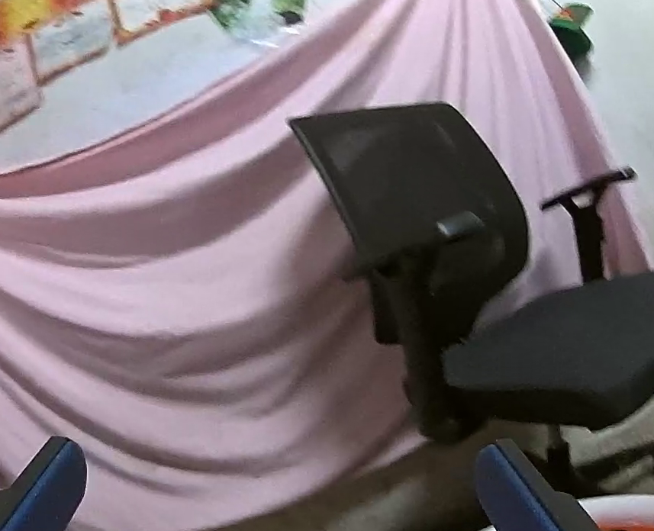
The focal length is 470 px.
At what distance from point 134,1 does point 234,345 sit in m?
0.96

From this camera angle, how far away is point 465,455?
1073 millimetres

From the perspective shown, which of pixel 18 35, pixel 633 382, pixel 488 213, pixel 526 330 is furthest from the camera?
pixel 18 35

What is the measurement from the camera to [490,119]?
1040 millimetres

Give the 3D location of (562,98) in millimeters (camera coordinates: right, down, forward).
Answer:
(610, -432, 1042)

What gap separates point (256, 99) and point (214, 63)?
0.552ft

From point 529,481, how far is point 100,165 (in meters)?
1.11

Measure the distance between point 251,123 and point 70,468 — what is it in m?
1.02

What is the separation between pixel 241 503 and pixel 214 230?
0.62 meters

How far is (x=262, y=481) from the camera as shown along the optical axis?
96.6 cm

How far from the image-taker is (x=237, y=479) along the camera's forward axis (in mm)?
962

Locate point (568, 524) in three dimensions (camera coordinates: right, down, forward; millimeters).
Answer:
(47, 47, 70)

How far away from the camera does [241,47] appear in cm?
107.2

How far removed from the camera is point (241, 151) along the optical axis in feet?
3.33

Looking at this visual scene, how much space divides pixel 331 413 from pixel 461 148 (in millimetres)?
644

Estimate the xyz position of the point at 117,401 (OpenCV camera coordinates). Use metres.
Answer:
(-0.470, 0.305, 0.953)

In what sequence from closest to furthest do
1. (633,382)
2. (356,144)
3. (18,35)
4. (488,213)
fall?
(633,382) < (356,144) < (488,213) < (18,35)

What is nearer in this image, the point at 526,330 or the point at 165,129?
the point at 526,330

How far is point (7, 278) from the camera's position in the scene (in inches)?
37.39

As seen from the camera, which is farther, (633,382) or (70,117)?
(70,117)

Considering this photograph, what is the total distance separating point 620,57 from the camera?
1.11 m

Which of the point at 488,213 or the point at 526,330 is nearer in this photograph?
the point at 526,330

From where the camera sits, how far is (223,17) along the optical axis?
1072 mm
